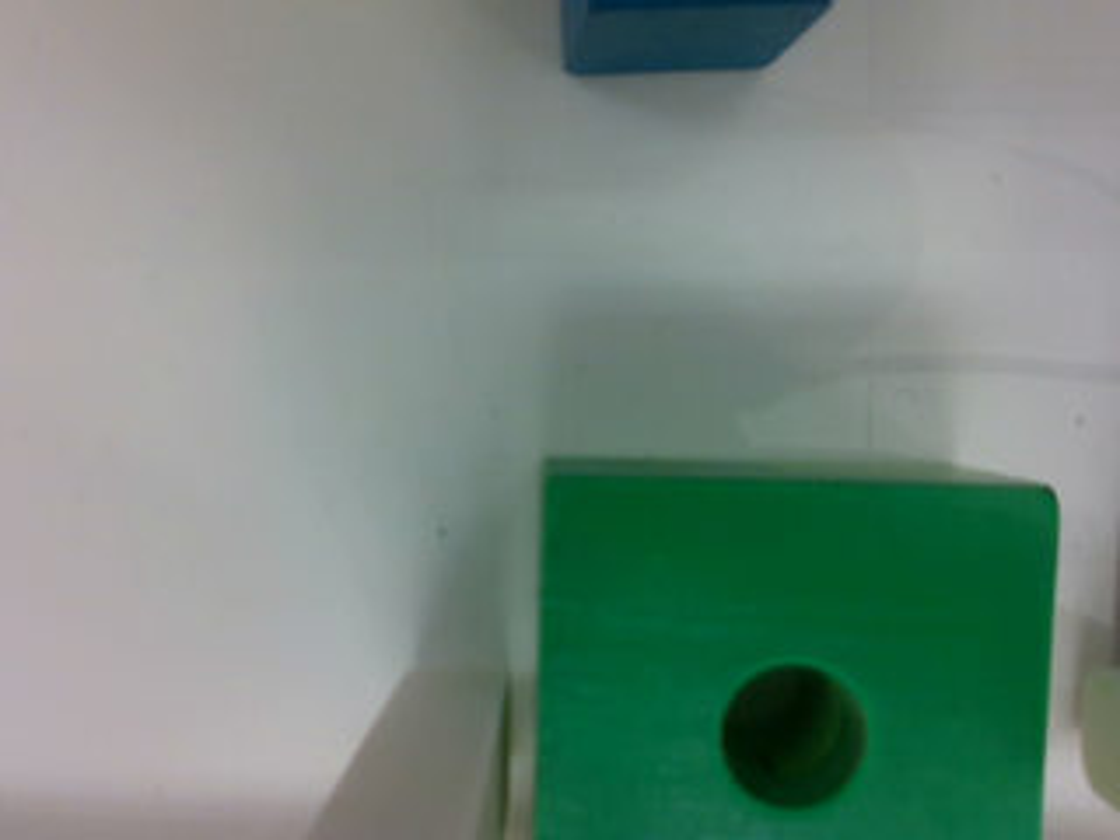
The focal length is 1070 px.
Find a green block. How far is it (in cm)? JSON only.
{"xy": [792, 652], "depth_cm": 12.4}
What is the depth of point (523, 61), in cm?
14.9
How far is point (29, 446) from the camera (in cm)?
15.0
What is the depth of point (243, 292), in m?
0.15
